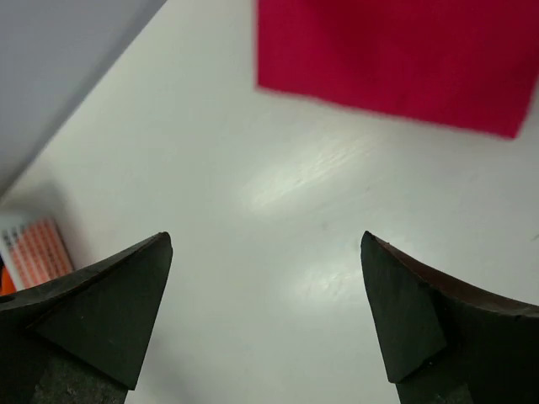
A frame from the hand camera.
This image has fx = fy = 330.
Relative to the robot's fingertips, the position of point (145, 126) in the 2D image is higher.
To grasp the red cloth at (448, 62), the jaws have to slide right.
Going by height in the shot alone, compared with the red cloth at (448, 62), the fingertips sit lower.
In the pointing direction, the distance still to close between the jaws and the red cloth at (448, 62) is 6.2 in.
